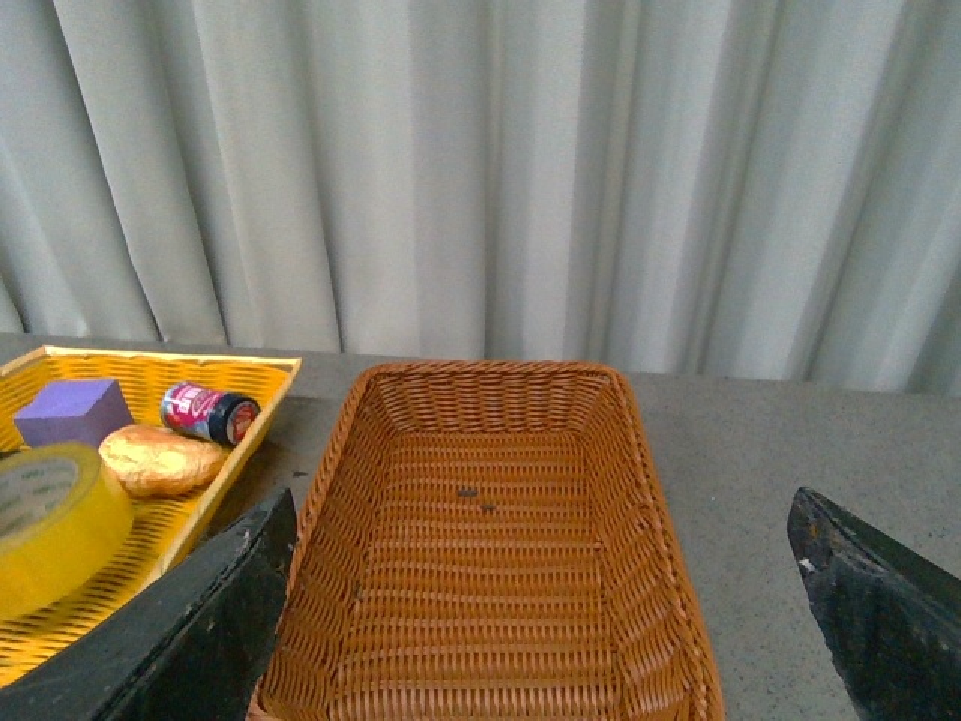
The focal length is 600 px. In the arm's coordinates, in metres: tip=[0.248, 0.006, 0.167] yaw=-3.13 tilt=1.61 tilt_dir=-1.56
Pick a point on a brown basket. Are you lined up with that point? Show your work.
Brown basket: pixel (488, 567)
Going straight down, the gripper lands: below the picture
Error right in the picture ≈ -0.011 m
Error up in the picture ≈ 0.233 m
Picture right, in the arm's axes = (cos(yaw), sin(yaw)) = (cos(-3.13), sin(-3.13)) = (-1.000, -0.012)
Picture up, in the arm's axes = (-sin(yaw), cos(yaw)) = (0.012, -1.000)
Move = error right × picture right + error up × picture up = -0.011 × (-1.000, -0.012) + 0.233 × (0.012, -1.000) = (0.014, -0.233) m
Target = tip + move = (0.248, 0.006) + (0.014, -0.233) = (0.262, -0.227) m
Length of the move = √(0.014² + (-0.233)²) = 0.233 m
Lined up (within 0.02 m)? 0.233 ≥ 0.02, so no
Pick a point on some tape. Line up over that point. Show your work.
Tape: pixel (65, 506)
Going straight down, the gripper lands: below the picture
Error right in the picture ≈ -0.284 m
Error up in the picture ≈ 0.217 m
Picture right, in the arm's axes = (cos(yaw), sin(yaw)) = (cos(-3.13), sin(-3.13)) = (-1.000, -0.012)
Picture up, in the arm's axes = (-sin(yaw), cos(yaw)) = (0.012, -1.000)
Move = error right × picture right + error up × picture up = -0.284 × (-1.000, -0.012) + 0.217 × (0.012, -1.000) = (0.287, -0.214) m
Target = tip + move = (0.248, 0.006) + (0.287, -0.214) = (0.535, -0.208) m
Length of the move = √(0.287² + (-0.214)²) = 0.358 m
Lined up before moving (within 0.02 m)? 0.358 ≥ 0.02, so no
